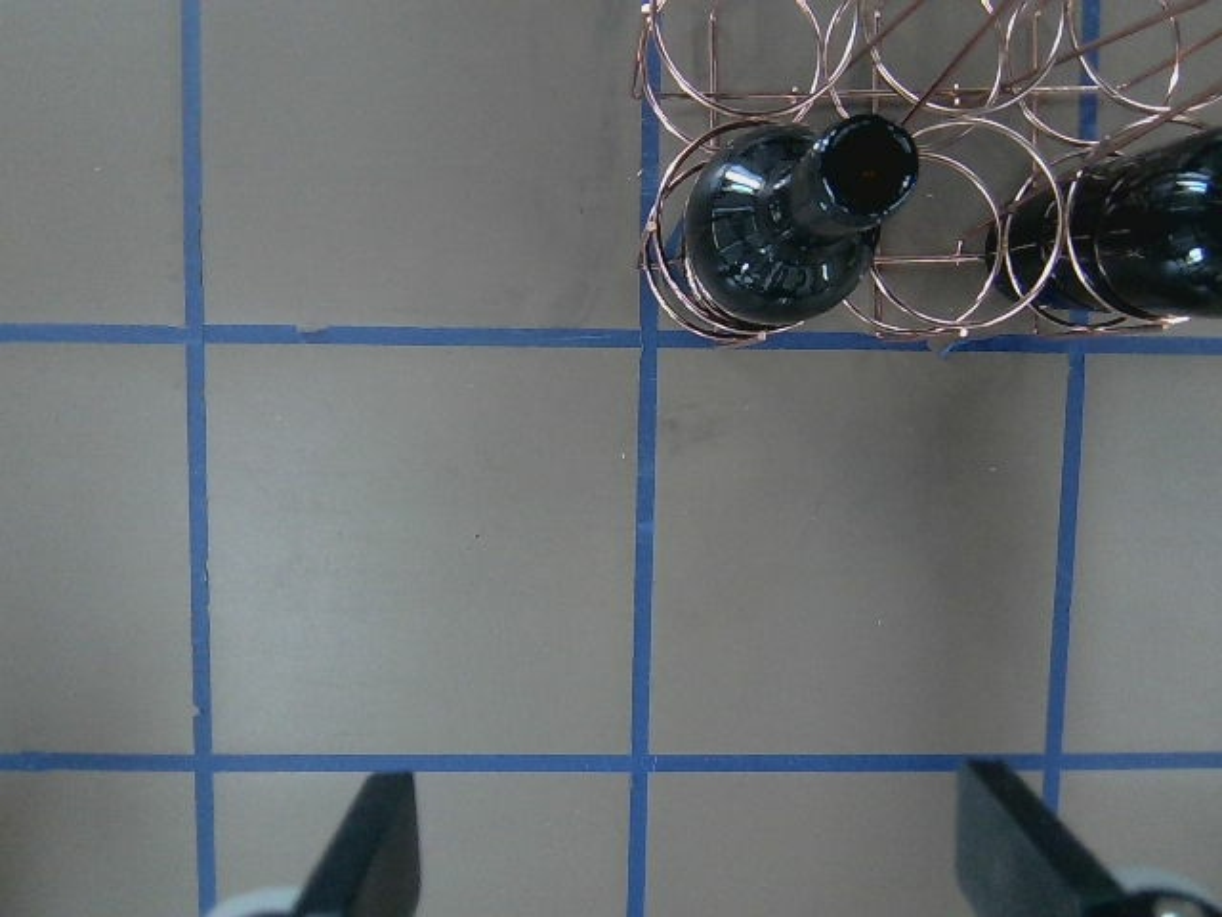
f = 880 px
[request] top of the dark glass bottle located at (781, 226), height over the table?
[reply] 0.255 m.
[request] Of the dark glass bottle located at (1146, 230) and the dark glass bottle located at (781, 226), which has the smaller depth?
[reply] The dark glass bottle located at (781, 226).
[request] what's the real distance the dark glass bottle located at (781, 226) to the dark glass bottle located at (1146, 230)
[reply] 0.156 m.
